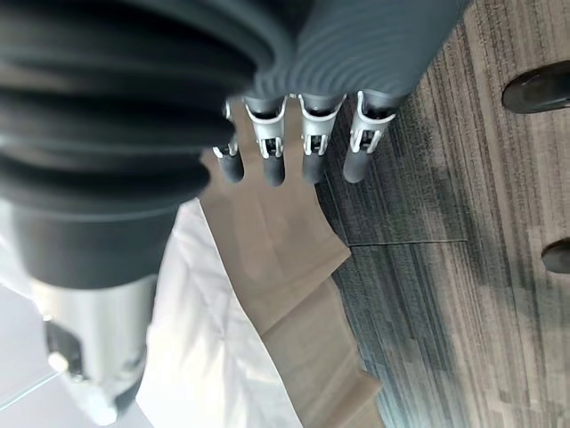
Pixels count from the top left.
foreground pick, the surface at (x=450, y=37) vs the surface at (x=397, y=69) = The surface at (x=397, y=69).
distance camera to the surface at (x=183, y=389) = 33 cm.
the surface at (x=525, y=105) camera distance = 45 cm.
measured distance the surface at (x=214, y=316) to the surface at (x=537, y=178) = 62 cm.
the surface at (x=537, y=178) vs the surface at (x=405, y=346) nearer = The surface at (x=537, y=178).
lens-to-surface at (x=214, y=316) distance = 34 cm.
